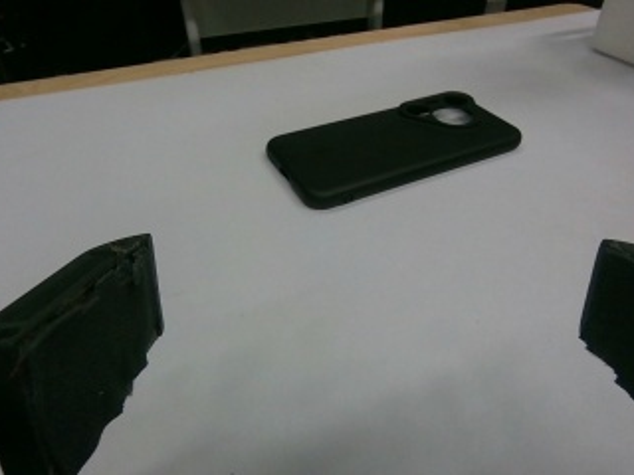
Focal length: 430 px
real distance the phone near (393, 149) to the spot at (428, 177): 2.9 centimeters
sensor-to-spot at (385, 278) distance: 20.3 centimeters
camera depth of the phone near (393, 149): 27.0 centimeters
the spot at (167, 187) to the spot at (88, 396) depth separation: 18.9 centimeters
